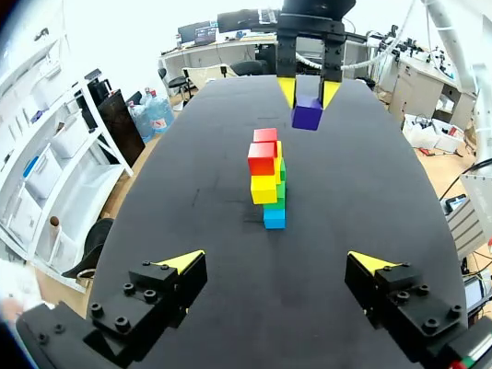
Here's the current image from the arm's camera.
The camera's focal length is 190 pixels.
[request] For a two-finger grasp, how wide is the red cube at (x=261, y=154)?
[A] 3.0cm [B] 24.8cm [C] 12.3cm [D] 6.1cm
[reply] [A] 3.0cm
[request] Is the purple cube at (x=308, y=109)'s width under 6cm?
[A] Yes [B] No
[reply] [A] Yes
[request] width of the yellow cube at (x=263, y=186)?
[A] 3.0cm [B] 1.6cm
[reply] [A] 3.0cm
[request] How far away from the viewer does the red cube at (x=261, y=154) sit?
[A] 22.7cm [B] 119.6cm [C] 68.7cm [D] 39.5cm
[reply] [A] 22.7cm
